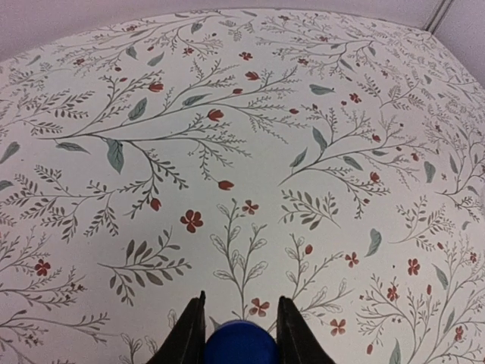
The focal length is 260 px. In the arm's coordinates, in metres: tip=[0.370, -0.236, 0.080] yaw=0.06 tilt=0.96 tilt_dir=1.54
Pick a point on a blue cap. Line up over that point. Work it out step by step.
Blue cap: at (239, 341)
Going straight down, the gripper lands at: (226, 310)
Error right in the picture ≈ -0.001 m
Error up in the picture ≈ -0.013 m
Picture right, in the arm's axes = (cos(yaw), sin(yaw)) = (cos(0.06), sin(0.06)) = (0.998, 0.060)
Picture up, in the arm's axes = (-sin(yaw), cos(yaw)) = (-0.060, 0.998)
Move = error right × picture right + error up × picture up = -0.001 × (0.998, 0.060) + (-0.013) × (-0.060, 0.998) = (0.000, -0.013) m
Goal = tip + move = (0.370, -0.236) + (0.000, -0.013) = (0.370, -0.249) m
Length of the move = √(0.000² + (-0.013)²) = 0.013 m
Lined up before the move (within 0.02 m)? 0.013 < 0.02, so yes
